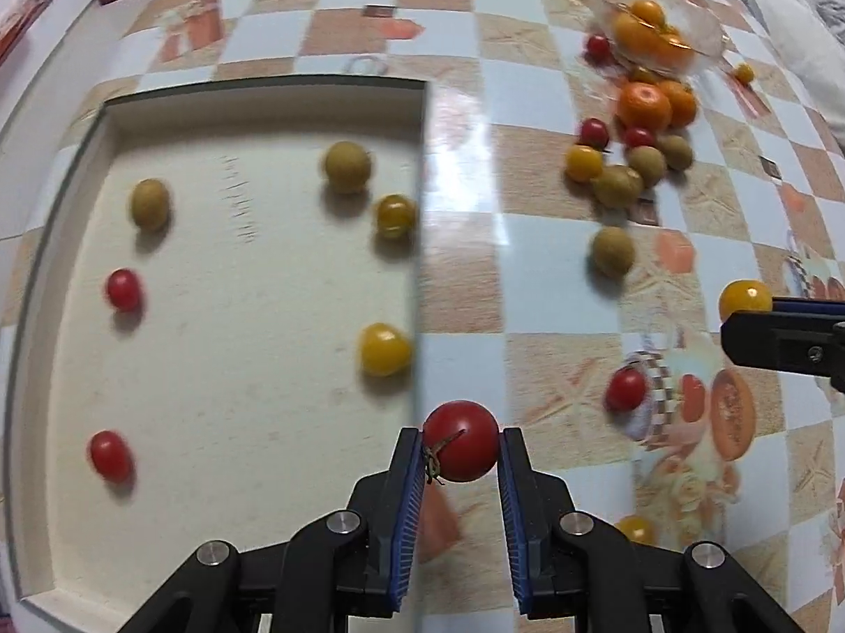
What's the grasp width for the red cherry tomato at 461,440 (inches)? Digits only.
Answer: 0.8
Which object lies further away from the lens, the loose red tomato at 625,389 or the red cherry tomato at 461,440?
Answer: loose red tomato
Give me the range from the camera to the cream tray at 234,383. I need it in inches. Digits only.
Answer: 6.9
